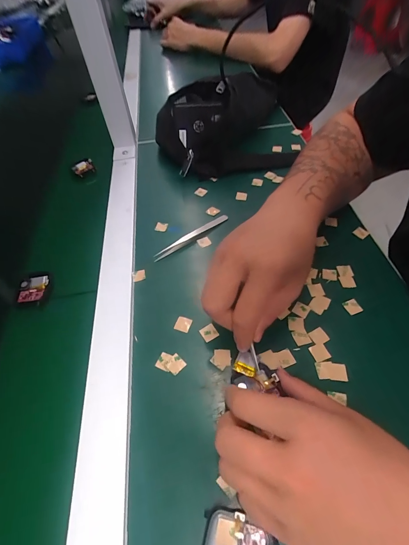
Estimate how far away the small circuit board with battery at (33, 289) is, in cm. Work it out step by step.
Edges: (19, 289), (47, 289)
Physical size ≈ 3.3 cm
Size in pixels = 47 - 19 = 28 px
Focal length ≈ 280 px
Distance from the camera = focal length · physical size / size in pixels = 280 · 3.3 / 28 = 33.0 cm
